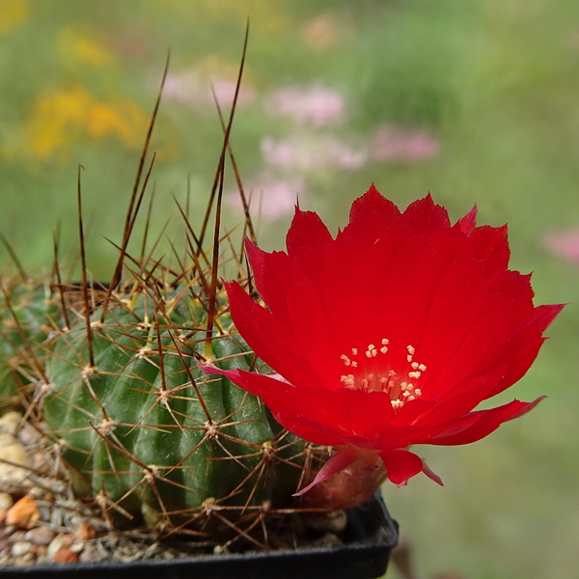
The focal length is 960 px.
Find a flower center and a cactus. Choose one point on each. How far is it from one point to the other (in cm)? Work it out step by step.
Flower center: pixel (383, 373), depth: about 14.6 cm
Cactus: pixel (162, 414), depth: about 15.4 cm
Offset across the image: about 3.6 cm
Depth offset = 15.4 - 14.6 = 0.8 cm
Straight-line distance = sqrt(offset across the image^2 + depth offset^2) = sqrt(3.6^2 + 0.8^2) = 3.7 cm
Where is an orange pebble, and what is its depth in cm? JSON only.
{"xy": [23, 513], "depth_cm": 17.7}
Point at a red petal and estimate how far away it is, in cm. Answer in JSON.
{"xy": [482, 423], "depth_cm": 12.7}
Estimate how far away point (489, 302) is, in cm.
13.1
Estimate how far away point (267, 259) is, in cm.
13.5
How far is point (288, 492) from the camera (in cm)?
16.6
